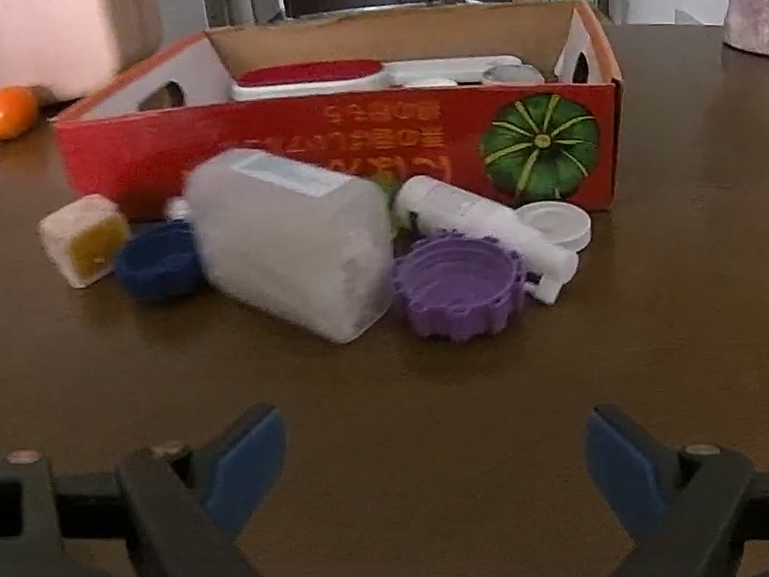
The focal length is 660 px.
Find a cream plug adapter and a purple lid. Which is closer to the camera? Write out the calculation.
Cream plug adapter: pixel (83, 238), depth ≈ 30.9 cm
Purple lid: pixel (459, 287), depth ≈ 26.0 cm
Comparison: 26.0 < 30.9
Closer: purple lid
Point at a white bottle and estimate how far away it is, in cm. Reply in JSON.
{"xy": [481, 220], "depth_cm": 29.1}
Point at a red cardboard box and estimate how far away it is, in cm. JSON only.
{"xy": [349, 136], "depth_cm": 32.8}
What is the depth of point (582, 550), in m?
0.175
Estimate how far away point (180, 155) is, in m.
0.343
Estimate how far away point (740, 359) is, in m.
0.235
